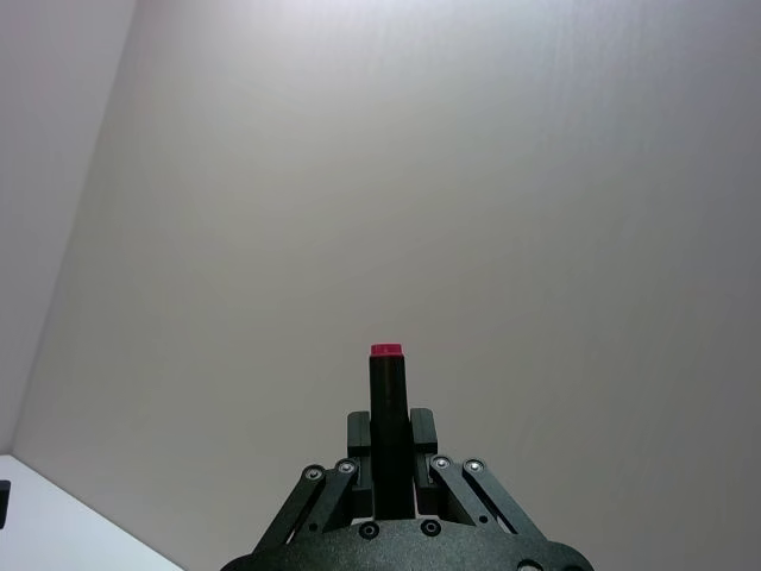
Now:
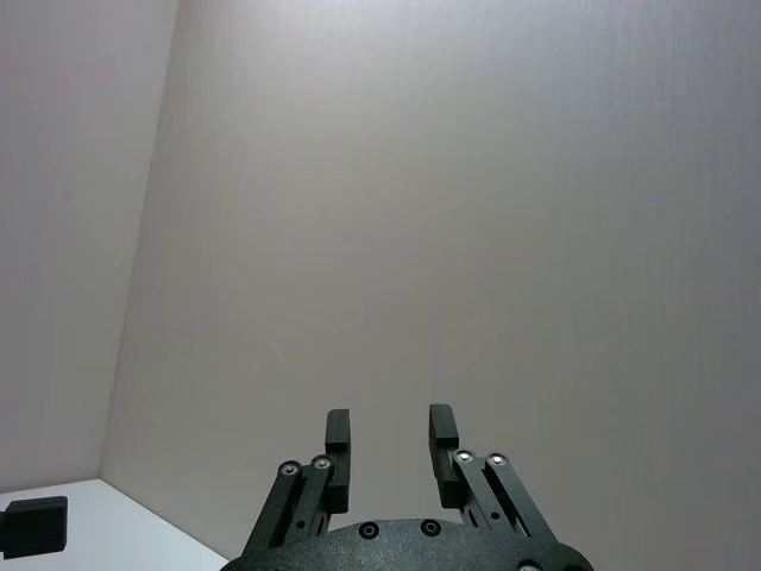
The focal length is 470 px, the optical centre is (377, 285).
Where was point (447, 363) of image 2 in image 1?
hidden
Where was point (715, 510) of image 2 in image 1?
[578, 516]
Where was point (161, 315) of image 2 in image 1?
[95, 294]
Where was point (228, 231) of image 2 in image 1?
[175, 219]
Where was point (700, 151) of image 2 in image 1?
[604, 213]
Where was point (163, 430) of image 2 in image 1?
[87, 410]
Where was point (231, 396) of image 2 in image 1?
[162, 383]
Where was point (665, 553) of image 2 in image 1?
hidden
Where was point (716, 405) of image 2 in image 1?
[590, 429]
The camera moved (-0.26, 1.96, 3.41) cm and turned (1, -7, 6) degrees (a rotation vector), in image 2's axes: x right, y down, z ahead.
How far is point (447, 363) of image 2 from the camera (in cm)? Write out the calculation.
In image 1: hidden, so can't triangulate
Depth by eye ≈ 43.0 cm
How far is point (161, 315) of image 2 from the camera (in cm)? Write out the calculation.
In image 1: (95, 294)
Lens distortion: small
With the camera's turn undone = (95, 294) rotated by (-1, 7, -6) degrees = (170, 326)
Shift in y = 326 - 315 = 11 px
Pixels from centre = 326 - 285 = 41 px
Depth = (focal length · move down - pixels from centre · move ahead) / shift = (470 · 1.96 - 41 · 3.41) / 11 = (921.2 - 139.81) / 11 = 781.39 / 11 = 71.0 cm
